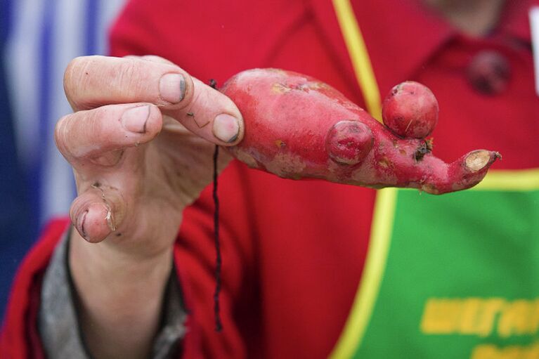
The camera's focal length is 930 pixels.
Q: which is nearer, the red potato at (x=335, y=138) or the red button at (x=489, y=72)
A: It looks like the red potato is nearer.
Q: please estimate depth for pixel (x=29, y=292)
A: 57.4 cm, roughly.
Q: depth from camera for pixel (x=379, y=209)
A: 65.2 cm or so.
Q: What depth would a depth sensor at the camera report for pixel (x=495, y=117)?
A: It's 66.0 cm away.
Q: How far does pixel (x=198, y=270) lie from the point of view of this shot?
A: Maybe 62.1 cm.
